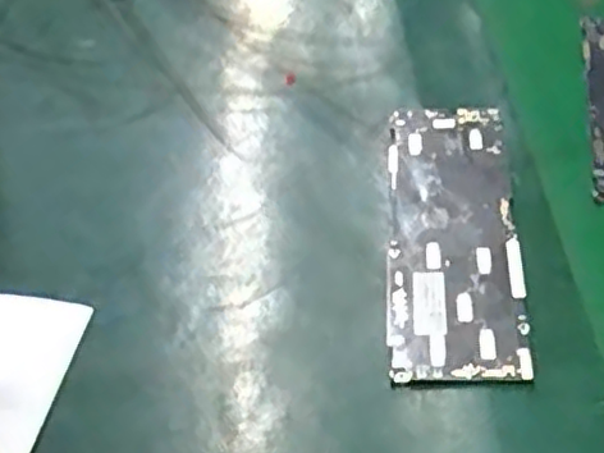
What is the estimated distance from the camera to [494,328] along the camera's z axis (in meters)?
0.26

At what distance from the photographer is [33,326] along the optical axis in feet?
0.90

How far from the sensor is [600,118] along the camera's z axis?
0.34 m

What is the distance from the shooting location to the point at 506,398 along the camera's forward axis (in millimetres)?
243

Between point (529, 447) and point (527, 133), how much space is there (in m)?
0.14

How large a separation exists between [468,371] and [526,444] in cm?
2.8

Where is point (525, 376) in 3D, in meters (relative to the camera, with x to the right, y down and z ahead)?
(0.069, 0.047, 0.246)

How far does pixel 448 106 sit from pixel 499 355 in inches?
4.89

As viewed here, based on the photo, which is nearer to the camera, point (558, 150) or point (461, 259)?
point (461, 259)

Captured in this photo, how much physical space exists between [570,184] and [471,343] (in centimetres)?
9.4

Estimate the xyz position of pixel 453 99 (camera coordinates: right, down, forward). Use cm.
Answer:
(6.4, -5.4, 33.8)

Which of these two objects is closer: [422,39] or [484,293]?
[484,293]

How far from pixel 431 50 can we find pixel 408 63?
0.50 inches

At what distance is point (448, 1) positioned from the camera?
0.39m

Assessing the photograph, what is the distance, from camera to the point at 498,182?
0.987 feet

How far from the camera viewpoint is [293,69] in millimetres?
374

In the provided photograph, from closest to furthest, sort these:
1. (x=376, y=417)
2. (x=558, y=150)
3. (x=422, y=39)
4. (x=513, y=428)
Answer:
(x=513, y=428)
(x=376, y=417)
(x=558, y=150)
(x=422, y=39)

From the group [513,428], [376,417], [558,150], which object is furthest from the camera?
[558,150]

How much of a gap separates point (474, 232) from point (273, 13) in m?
0.17

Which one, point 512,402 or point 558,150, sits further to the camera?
point 558,150

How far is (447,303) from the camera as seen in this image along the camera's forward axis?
0.27m

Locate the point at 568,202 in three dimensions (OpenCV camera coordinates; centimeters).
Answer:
(10.2, -0.9, 30.4)

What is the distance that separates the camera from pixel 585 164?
323mm
